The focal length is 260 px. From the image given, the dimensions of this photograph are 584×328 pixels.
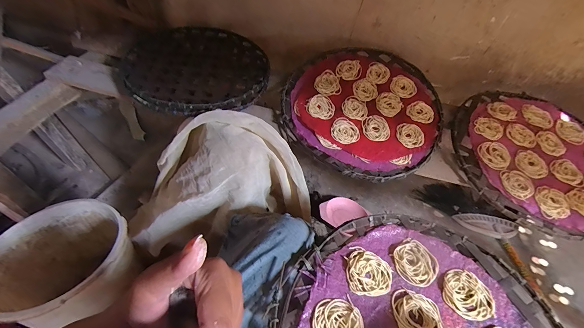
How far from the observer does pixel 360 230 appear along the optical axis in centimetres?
44.9

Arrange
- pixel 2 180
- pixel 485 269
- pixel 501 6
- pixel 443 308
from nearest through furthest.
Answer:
pixel 443 308 → pixel 485 269 → pixel 2 180 → pixel 501 6

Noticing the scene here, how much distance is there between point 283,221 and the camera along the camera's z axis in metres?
0.447

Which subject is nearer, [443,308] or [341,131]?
[443,308]

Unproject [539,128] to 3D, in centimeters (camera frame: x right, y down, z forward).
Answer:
(63.0, -9.0, 67.4)

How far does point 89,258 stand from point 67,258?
4.1cm

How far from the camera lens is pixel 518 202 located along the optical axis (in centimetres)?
56.9

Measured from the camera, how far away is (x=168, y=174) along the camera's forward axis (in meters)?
0.623

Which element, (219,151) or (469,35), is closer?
(219,151)

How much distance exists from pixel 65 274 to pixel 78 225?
0.136 meters

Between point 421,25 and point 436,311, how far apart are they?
2.568 feet

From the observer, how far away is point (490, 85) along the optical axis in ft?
2.845

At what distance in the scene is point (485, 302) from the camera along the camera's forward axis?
1.307 feet

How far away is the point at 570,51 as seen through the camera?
746 mm

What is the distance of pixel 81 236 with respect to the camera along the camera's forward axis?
2.059 ft

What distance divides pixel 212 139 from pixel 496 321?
1.807ft

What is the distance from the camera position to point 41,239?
55.7cm

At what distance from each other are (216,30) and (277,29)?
248 mm

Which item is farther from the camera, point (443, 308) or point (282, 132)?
point (282, 132)

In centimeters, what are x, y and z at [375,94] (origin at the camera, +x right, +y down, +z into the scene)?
(21.8, -18.3, 69.5)

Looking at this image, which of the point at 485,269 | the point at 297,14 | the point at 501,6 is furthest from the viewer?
the point at 297,14

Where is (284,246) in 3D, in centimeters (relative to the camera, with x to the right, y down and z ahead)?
(-1.2, 13.0, 42.0)

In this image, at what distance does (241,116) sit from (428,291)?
45.2 centimetres
